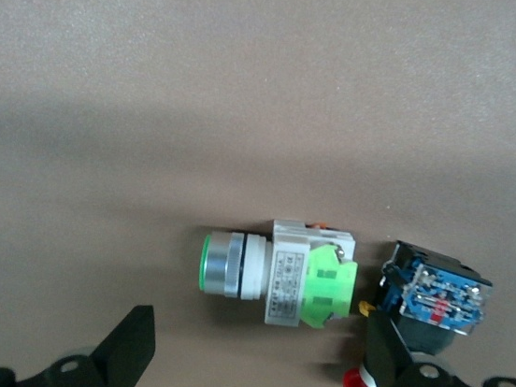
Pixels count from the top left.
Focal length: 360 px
<question>Which way should the black-and-blue red-capped button at <435, 298> slide to get closer to the centre of the photo, right or left?</question>
<answer>Left</answer>
<question>I want a half-size crop that includes the black-and-blue red-capped button at <435, 298>. Which half do I discard, right or left?</question>
<answer>Left</answer>
